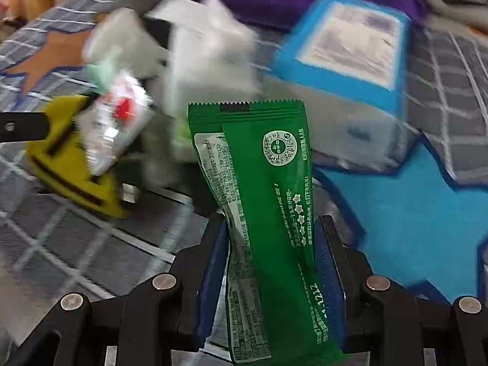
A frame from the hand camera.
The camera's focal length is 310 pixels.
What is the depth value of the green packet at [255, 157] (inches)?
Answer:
4.6
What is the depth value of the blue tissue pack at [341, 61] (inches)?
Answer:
7.9
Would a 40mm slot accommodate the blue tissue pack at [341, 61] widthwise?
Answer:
No.
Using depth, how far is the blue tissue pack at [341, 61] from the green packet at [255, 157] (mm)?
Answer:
117
